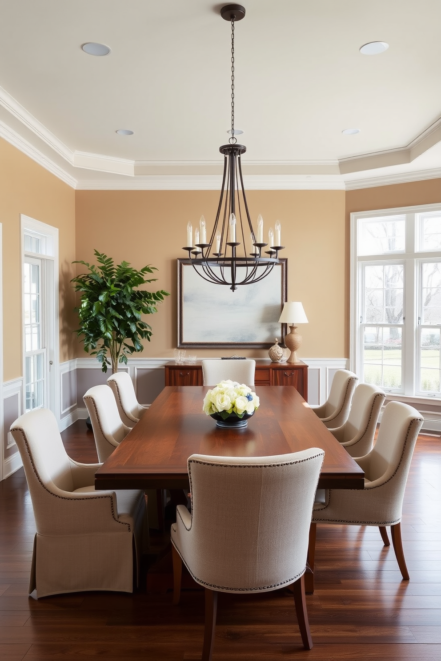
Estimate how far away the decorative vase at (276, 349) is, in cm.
577.0
